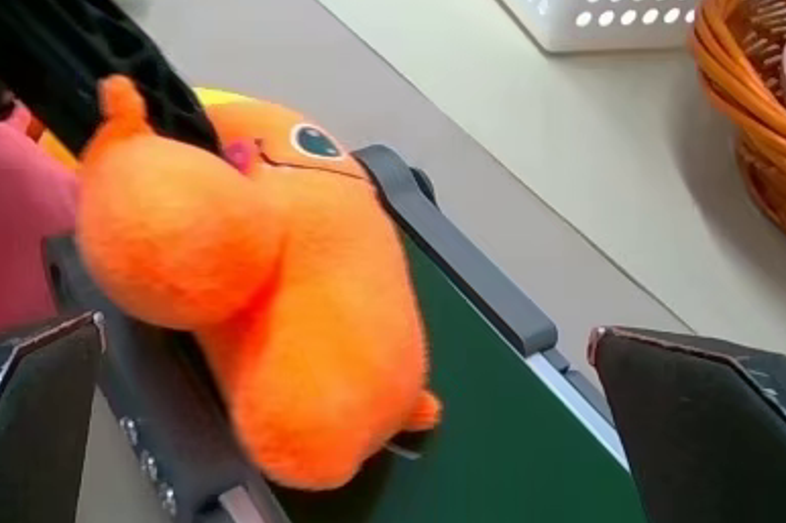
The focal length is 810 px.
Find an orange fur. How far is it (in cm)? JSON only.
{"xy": [269, 253], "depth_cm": 17.2}
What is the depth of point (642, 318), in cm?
31.3
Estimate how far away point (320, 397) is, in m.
0.167
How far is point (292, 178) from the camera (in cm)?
18.6
